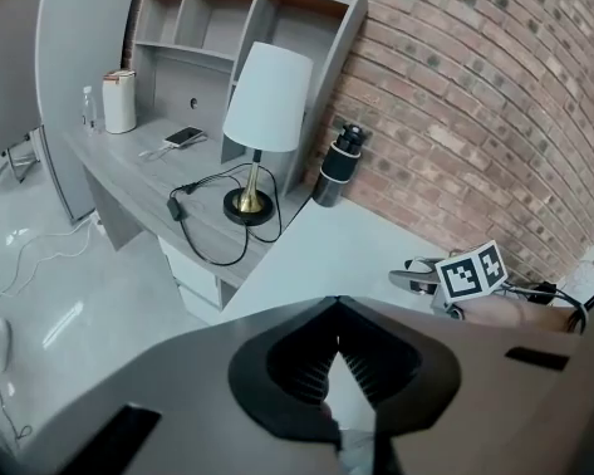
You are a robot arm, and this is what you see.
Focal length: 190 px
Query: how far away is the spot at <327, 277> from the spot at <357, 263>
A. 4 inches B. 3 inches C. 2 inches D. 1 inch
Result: A
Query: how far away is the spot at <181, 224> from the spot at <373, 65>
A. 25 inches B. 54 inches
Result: A
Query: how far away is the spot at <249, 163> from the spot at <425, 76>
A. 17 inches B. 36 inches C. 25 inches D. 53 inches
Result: C
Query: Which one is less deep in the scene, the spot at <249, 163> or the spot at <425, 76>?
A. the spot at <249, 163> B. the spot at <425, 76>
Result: B
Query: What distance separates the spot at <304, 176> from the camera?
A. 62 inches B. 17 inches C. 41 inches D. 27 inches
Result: D
